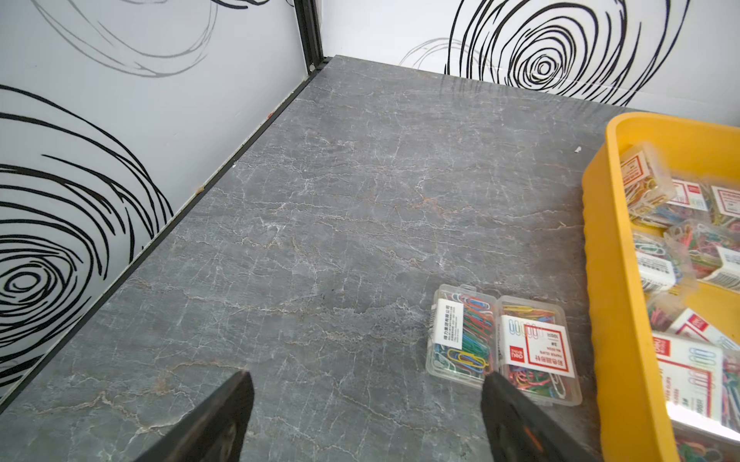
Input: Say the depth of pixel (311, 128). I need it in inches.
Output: Approx. 15.4 inches
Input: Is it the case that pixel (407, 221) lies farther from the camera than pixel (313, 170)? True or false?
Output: False
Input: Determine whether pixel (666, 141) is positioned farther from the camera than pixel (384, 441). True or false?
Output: True
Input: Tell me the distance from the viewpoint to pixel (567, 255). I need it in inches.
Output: Approx. 10.6 inches
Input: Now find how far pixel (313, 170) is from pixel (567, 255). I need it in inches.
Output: Approx. 12.1 inches
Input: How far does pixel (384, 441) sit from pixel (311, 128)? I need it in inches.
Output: Approx. 14.5 inches
